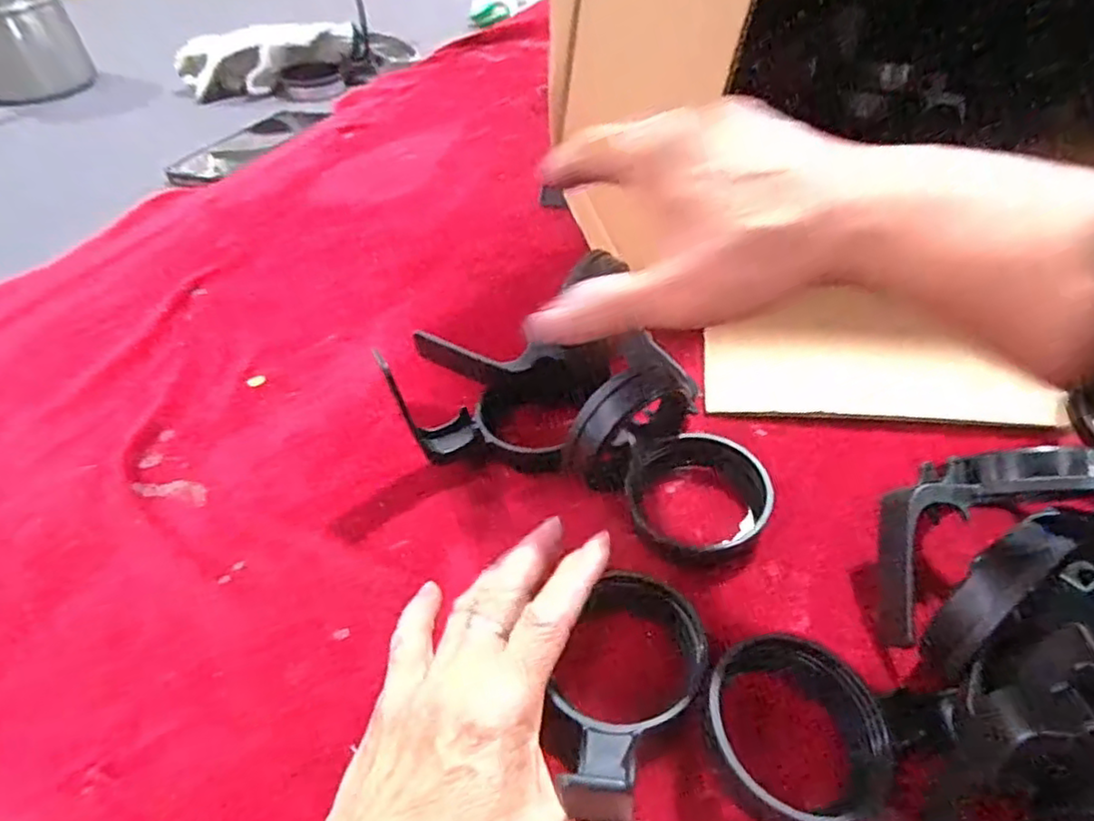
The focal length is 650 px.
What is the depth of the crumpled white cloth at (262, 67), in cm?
76.1
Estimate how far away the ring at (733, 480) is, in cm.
33.5
